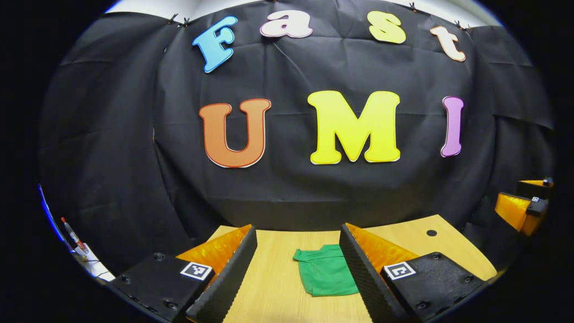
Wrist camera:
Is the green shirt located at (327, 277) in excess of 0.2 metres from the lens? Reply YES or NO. YES.
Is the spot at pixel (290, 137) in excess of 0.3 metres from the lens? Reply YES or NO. YES.
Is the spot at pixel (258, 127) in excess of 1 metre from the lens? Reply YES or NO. NO.
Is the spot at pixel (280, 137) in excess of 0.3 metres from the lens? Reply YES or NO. YES.
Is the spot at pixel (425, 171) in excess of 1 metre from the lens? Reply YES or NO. NO.
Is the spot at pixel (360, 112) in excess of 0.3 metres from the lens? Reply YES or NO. YES.
